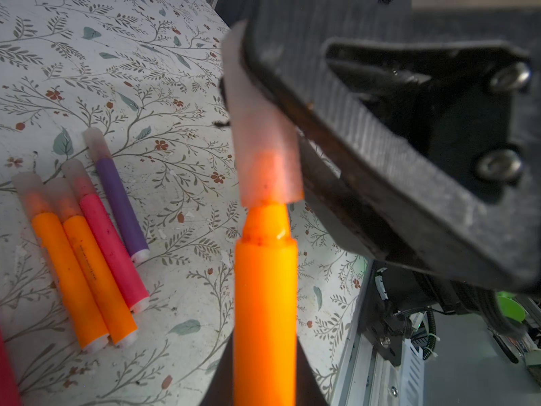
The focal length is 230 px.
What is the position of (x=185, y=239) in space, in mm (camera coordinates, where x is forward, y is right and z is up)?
(225, -86, -34)

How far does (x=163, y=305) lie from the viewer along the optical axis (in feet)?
0.608

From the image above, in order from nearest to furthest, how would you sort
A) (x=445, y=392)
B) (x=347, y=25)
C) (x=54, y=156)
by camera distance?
(x=347, y=25) → (x=54, y=156) → (x=445, y=392)

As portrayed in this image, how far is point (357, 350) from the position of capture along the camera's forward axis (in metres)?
0.289

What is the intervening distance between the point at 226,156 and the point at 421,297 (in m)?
0.327

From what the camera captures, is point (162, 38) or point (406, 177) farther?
point (162, 38)

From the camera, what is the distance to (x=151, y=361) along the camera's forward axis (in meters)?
0.163

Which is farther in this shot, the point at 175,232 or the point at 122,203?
the point at 175,232

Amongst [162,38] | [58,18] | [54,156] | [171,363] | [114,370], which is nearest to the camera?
[114,370]

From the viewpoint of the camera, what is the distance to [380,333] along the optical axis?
311 millimetres

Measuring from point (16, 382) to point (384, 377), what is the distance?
341mm

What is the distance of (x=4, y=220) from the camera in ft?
0.505

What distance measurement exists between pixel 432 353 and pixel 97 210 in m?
0.481

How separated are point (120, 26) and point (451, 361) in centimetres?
72.6

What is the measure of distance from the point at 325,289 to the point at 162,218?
21.9 cm

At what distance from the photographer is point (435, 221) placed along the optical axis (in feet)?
0.170

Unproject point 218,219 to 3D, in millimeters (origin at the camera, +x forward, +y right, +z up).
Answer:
(262, -61, -18)

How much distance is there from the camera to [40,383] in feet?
0.420

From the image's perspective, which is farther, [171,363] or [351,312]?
[351,312]

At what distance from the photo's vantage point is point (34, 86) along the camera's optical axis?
21.3 cm

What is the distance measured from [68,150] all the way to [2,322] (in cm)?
13.5

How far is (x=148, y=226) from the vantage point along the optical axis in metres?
0.211

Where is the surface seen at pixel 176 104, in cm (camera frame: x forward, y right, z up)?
(31.9, -13.4, 13.1)
